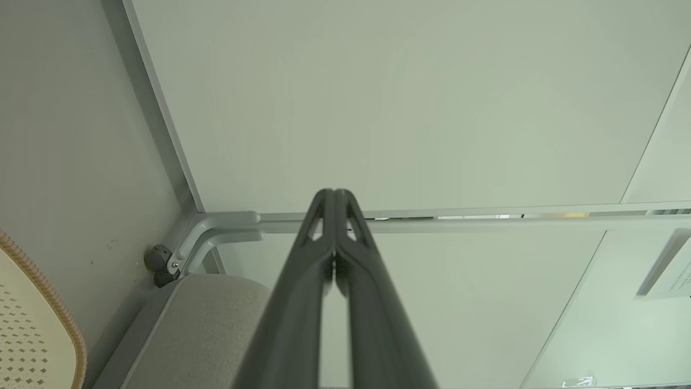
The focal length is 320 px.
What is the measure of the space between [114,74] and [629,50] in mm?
1071

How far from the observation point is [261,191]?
0.872 m

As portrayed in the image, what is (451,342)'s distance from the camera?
4.182 feet

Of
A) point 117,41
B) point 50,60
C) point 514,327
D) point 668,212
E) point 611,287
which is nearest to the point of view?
point 50,60

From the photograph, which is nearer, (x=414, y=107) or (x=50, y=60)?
(x=50, y=60)

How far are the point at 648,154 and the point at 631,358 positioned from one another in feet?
3.399

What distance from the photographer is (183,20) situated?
2.033 feet

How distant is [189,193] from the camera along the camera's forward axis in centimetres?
96.0

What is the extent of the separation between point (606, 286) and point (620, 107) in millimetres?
648

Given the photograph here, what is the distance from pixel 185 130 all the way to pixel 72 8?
0.315m

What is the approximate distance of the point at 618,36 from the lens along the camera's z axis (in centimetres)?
63.5

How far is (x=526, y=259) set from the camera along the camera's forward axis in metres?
1.011

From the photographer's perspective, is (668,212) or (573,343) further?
(573,343)

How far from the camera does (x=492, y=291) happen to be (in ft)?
3.608

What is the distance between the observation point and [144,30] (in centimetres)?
63.1

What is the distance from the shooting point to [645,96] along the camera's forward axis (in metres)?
0.704

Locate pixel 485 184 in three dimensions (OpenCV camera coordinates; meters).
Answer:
(0.359, -0.027, 0.853)

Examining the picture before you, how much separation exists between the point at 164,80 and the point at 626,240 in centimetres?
130.5

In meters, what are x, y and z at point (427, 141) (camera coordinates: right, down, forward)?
(0.195, -0.128, 0.780)

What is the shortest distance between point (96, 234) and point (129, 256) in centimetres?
11.2

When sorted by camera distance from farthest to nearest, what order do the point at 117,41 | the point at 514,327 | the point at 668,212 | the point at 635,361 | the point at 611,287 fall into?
1. the point at 635,361
2. the point at 514,327
3. the point at 611,287
4. the point at 668,212
5. the point at 117,41

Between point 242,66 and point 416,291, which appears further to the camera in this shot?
point 416,291

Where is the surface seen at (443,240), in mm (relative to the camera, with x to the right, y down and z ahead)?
(286, 131, 968)
